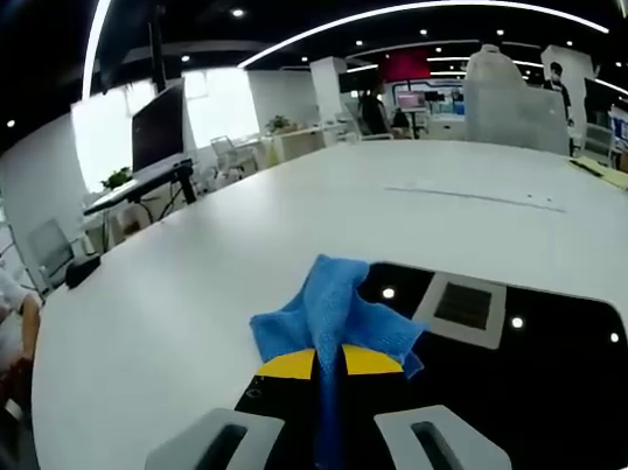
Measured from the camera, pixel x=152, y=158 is 62 centimeters away.
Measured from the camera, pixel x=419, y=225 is 25 centimeters away.
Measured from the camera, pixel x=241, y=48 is 349 centimeters away.
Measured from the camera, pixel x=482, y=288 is 14 centimeters away.
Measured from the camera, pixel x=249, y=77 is 463 centimeters away.
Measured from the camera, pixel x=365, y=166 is 55 centimeters away.
